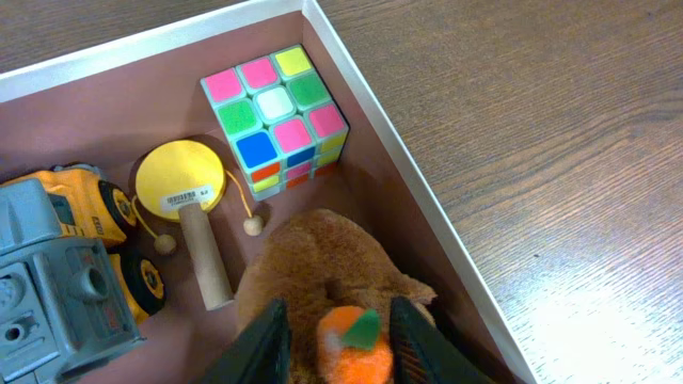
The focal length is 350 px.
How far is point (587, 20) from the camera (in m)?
0.300
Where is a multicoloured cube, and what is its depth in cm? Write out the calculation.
Pixel: (275, 110)
Opposite edges: (229, 142), (329, 96)
Span in pixels = sqrt((329 - 229)^2 + (142 - 96)^2) = 110 px
Real span ≈ 5.5 cm
Depth = focal length * real span / span in pixels = 350 * 5.5 / 110 = 17.5 cm
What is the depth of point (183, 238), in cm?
19.8
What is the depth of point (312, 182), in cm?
22.0
